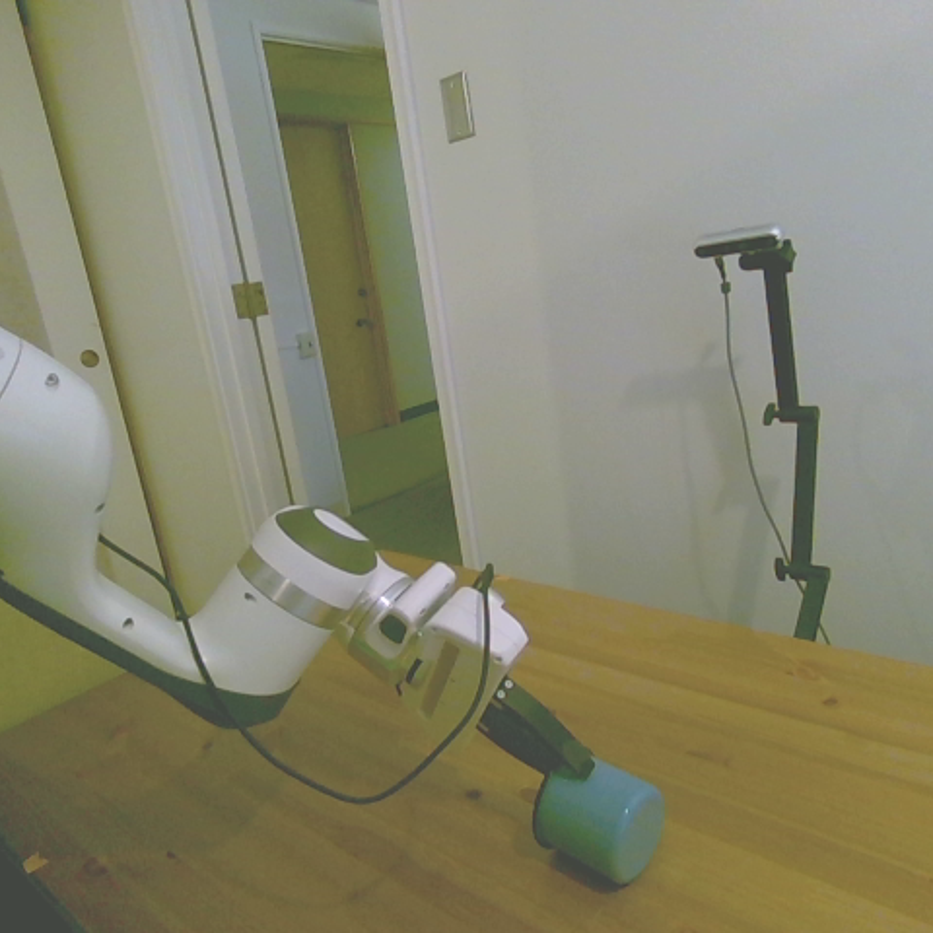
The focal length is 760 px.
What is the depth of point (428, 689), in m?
0.683
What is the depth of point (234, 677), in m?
0.568
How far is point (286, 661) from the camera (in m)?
0.582
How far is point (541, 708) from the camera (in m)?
0.636
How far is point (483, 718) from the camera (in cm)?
66.4
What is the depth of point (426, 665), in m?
0.657
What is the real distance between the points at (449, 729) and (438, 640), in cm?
12.4
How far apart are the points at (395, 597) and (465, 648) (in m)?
0.087
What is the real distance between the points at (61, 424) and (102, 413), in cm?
3.3
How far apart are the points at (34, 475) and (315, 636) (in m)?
0.237
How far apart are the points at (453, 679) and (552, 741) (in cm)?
9.5
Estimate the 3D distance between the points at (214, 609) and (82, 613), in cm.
10.5
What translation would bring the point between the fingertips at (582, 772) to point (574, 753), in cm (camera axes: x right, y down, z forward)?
-0.8, -2.2, -1.4
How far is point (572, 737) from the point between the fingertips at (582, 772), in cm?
3.4
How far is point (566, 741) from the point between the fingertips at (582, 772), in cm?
3.5
